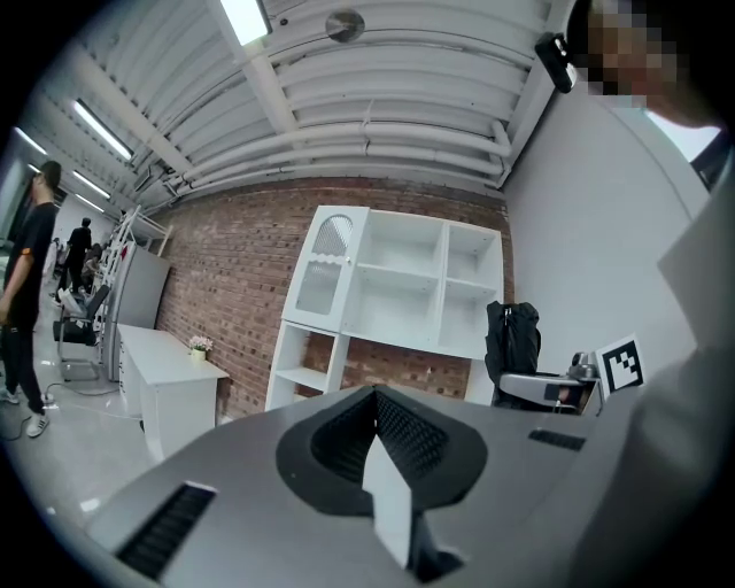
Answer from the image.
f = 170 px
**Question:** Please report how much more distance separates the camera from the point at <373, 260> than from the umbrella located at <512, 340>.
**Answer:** 83.7 centimetres

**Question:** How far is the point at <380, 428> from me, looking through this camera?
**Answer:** 9.5 centimetres

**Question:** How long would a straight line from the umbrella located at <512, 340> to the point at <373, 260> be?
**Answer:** 89.7 centimetres

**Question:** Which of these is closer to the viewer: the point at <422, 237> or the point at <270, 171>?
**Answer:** the point at <422, 237>

